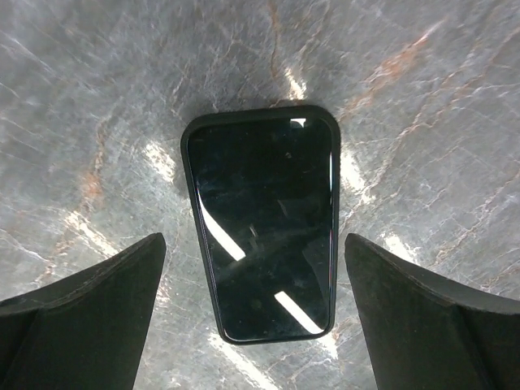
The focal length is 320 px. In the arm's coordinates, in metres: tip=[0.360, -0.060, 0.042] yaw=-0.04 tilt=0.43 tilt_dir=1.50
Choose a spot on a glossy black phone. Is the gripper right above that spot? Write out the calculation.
Glossy black phone: pixel (264, 227)
Where the gripper would land: (254, 218)
Gap right in the picture ≈ 0.006 m
Gap up in the picture ≈ -0.006 m
Picture right, in the arm's axes = (cos(yaw), sin(yaw)) = (cos(-0.04), sin(-0.04)) = (0.999, -0.040)
Picture up, in the arm's axes = (-sin(yaw), cos(yaw)) = (0.040, 0.999)
Move = gap right × picture right + gap up × picture up = 0.006 × (0.999, -0.040) + (-0.006) × (0.040, 0.999) = (0.006, -0.006) m
Goal = tip + move = (0.360, -0.060) + (0.006, -0.006) = (0.366, -0.066) m
Length of the move = √(0.006² + (-0.006)²) = 0.008 m
Lined up (within 0.02 m)? 0.008 < 0.02, so yes
